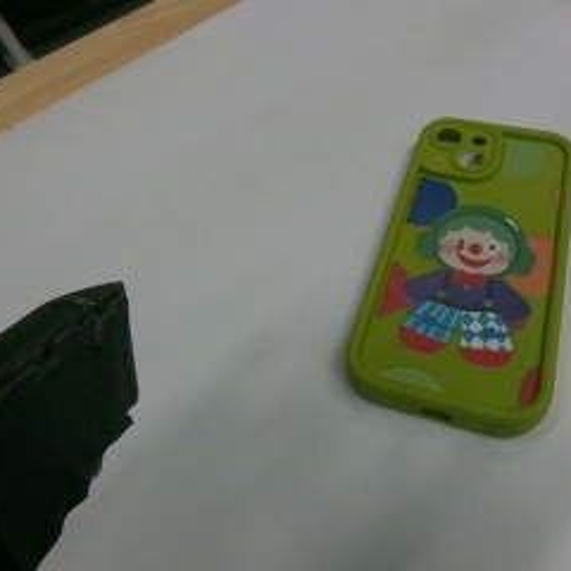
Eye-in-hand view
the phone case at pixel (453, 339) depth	20 centimeters
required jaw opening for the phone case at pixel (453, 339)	7 centimeters
